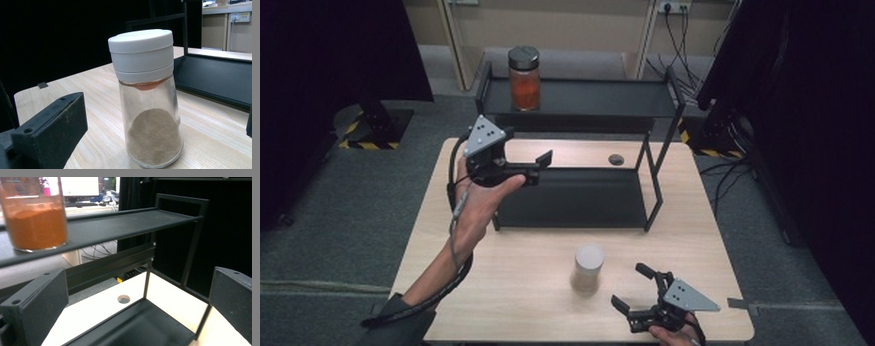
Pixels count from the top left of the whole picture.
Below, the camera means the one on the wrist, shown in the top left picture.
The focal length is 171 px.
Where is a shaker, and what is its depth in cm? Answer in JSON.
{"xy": [150, 98], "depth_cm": 15.4}
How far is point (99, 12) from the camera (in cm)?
133.7
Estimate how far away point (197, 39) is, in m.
1.563
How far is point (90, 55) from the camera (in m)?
1.379
